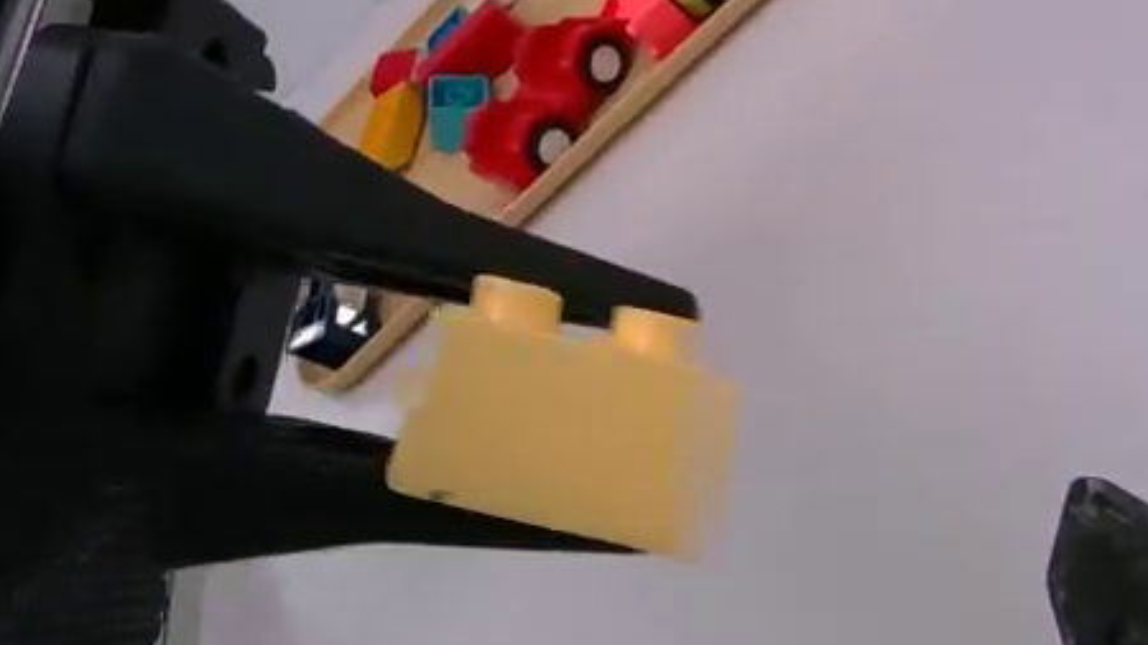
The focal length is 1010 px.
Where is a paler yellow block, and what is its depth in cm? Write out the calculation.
Pixel: (595, 437)
Endpoints: (545, 527), (590, 338)
Span in the image = √((590 − 545)² + (527 − 338)²) = 194 px
True span ≈ 2.0 cm
Depth = focal length × true span / span in the image = 1010 × 2.0 / 194 = 10.4 cm
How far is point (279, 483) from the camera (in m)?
0.115
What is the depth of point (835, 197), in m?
0.353
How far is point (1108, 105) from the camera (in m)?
0.298
